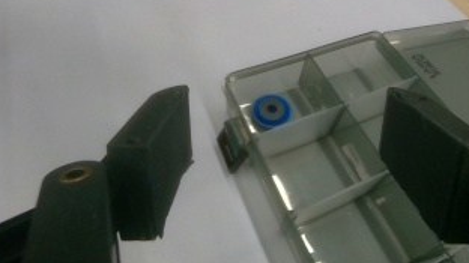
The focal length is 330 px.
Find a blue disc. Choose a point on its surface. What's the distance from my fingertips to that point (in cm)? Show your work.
Where the fingertips would meet: pixel (282, 104), depth ≈ 11.2 cm
Blue disc: pixel (271, 105), depth ≈ 24.7 cm
Ahead = object depth − fingertip depth = 24.7 − 11.2 = 13.5 cm
Right of the fingertips ≈ 0.2 cm
Down from the fingertips ≈ 0.9 cm
Distance = √(ahead² + right² + down²) = √(13.5² + 0.2² + 0.9²) = 13.5 cm
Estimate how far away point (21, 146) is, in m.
0.218
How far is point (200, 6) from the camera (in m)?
0.317
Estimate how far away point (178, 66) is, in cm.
27.1
